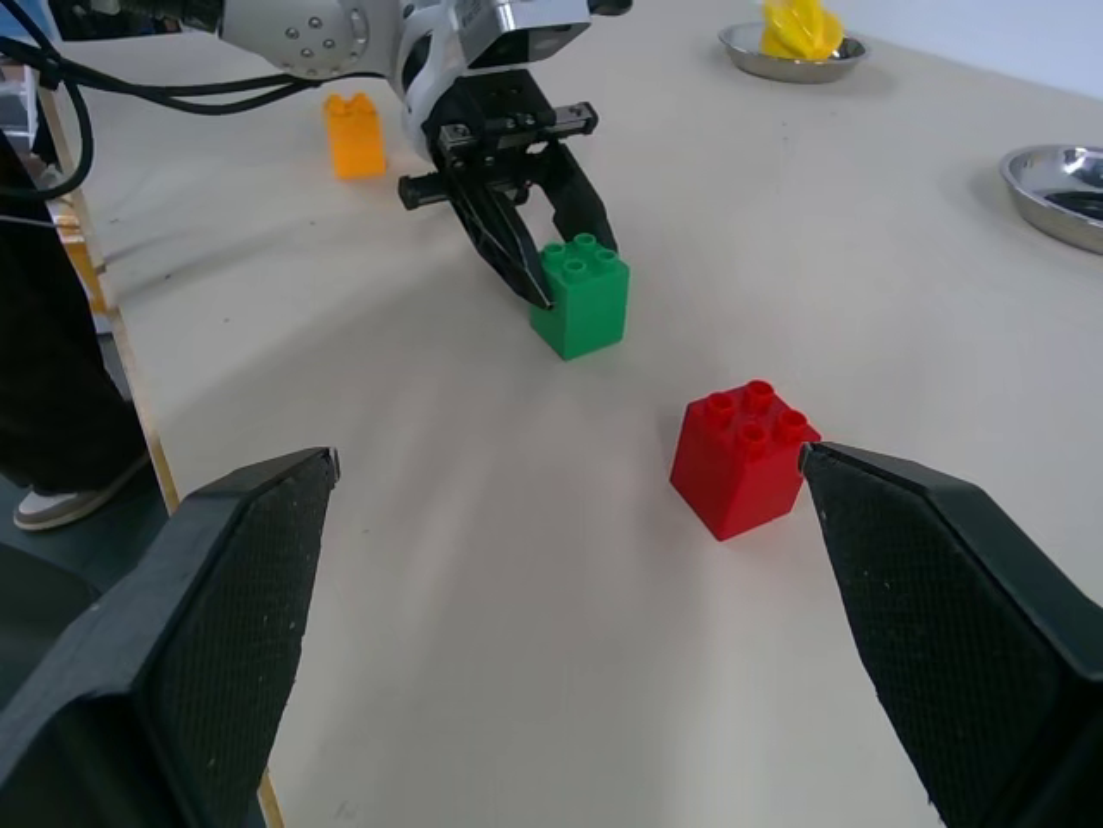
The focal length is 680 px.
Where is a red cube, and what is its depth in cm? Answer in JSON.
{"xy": [741, 440], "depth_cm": 20.6}
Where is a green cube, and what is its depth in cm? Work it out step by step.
Position in the image: (588, 275)
Edges: (575, 358), (585, 234)
Size in the image = sqrt((585 - 575)**2 + (358 - 234)**2) = 124 px
Physical size ~ 5.4 cm
Distance from the camera = focal length * physical size / size in the image = 680 * 5.4 / 124 = 29.6 cm
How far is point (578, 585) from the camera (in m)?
0.214
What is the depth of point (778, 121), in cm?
52.8
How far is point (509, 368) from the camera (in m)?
0.294
